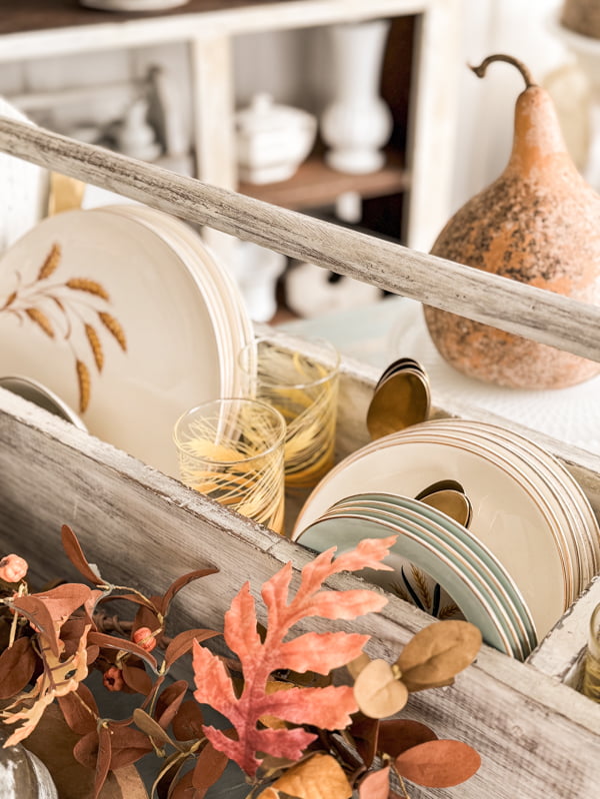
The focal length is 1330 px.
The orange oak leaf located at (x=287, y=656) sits 30.7 inches from the camera.
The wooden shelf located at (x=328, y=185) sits 107.7 inches from the camera.
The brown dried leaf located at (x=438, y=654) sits 30.7 inches from the camera.
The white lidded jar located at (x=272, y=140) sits 102.1 inches from the camera.
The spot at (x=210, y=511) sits 35.7 inches from the camera.
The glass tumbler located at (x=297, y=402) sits 44.5 inches from the camera.
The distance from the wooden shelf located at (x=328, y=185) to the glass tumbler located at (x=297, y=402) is 65.7 inches.
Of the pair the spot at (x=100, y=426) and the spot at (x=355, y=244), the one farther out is the spot at (x=100, y=426).
